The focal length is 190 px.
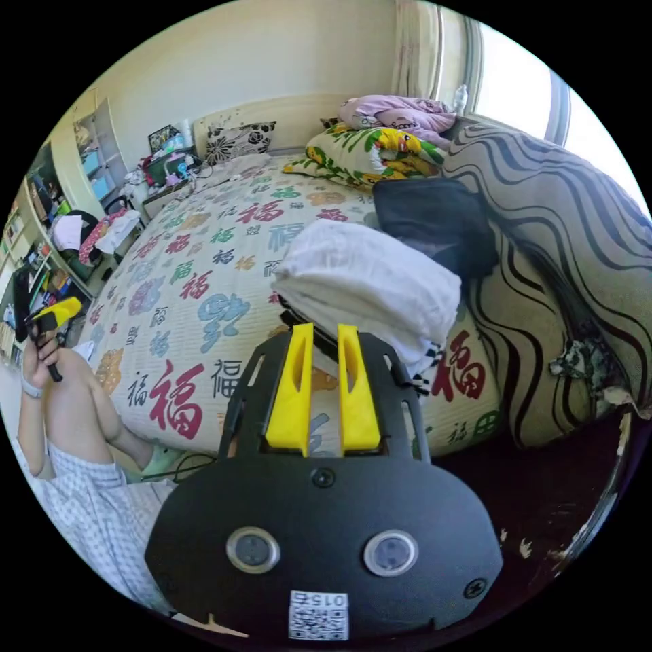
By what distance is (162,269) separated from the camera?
0.60 meters

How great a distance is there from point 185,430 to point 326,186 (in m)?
1.25

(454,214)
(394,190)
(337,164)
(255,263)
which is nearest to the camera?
(454,214)

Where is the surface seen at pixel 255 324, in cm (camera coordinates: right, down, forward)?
(-18.5, -1.6, 47.2)

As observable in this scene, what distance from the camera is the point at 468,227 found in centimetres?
33.9

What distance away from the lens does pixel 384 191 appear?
0.43 meters

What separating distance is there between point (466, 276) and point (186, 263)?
0.96m

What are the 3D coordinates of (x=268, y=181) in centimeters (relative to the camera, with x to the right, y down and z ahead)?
(-37.9, -96.5, 98.0)

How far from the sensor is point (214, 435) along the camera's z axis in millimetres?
348

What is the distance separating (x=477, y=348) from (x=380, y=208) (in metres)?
0.47

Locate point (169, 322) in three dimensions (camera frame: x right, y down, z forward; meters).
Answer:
(-0.493, -0.028, 0.476)

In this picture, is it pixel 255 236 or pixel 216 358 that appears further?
pixel 255 236

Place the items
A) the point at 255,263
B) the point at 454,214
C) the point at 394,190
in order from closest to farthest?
the point at 454,214
the point at 394,190
the point at 255,263

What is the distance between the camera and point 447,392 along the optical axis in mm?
396

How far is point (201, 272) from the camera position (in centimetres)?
57.1

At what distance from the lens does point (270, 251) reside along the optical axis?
1.994 feet

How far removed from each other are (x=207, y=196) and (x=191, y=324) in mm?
1117

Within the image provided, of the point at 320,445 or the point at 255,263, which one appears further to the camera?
the point at 255,263

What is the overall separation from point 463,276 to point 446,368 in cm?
25.1

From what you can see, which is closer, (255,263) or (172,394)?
(172,394)

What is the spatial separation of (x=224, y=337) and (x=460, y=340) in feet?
2.08

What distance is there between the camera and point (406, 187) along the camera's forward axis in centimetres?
41.0

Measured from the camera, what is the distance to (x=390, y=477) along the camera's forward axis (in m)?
0.04
